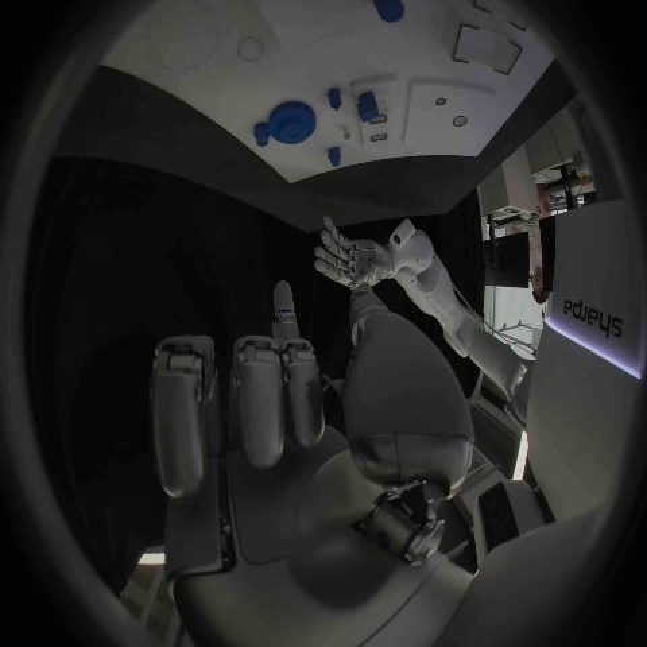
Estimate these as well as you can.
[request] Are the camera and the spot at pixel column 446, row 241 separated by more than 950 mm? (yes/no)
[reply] yes
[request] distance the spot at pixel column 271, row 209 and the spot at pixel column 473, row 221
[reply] 1661 mm
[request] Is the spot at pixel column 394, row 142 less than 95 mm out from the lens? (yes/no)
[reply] no
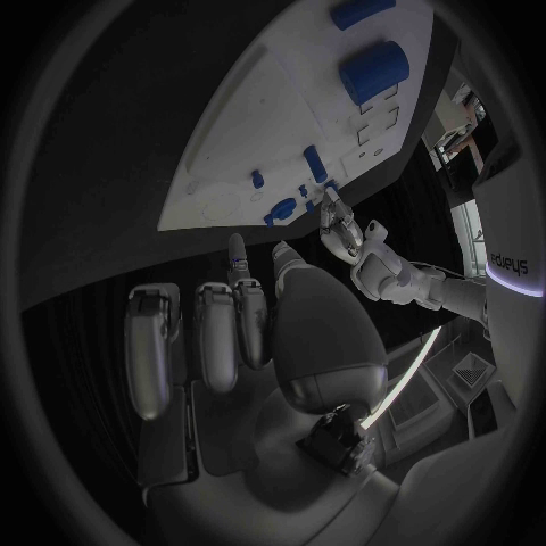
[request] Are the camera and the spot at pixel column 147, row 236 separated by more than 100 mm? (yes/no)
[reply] yes
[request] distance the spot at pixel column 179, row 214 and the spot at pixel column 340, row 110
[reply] 234 mm
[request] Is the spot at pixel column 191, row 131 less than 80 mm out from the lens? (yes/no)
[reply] no
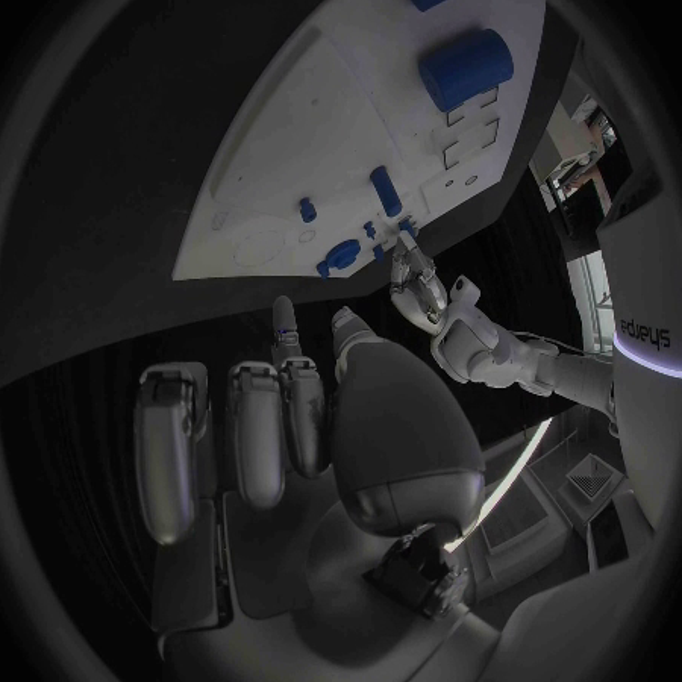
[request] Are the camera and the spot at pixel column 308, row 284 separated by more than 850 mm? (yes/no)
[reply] no
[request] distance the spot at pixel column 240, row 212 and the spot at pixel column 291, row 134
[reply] 80 mm
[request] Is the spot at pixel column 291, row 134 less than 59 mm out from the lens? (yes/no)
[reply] no
